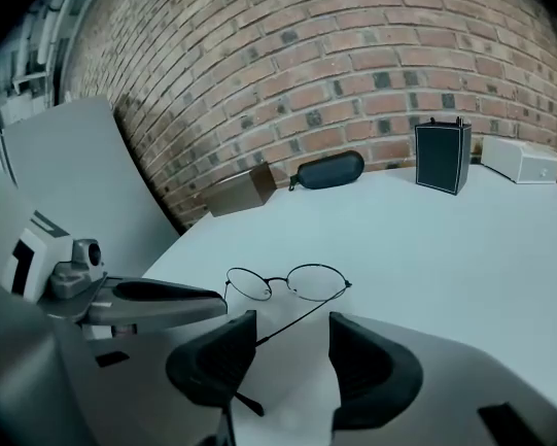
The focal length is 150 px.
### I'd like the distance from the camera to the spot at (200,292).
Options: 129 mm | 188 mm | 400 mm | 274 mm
129 mm

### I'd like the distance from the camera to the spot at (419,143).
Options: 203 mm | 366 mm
203 mm

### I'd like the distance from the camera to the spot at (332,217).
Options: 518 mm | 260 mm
260 mm

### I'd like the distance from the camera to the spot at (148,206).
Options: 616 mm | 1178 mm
616 mm

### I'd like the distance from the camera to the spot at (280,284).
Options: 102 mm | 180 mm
180 mm

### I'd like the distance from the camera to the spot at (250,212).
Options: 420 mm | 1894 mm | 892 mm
420 mm

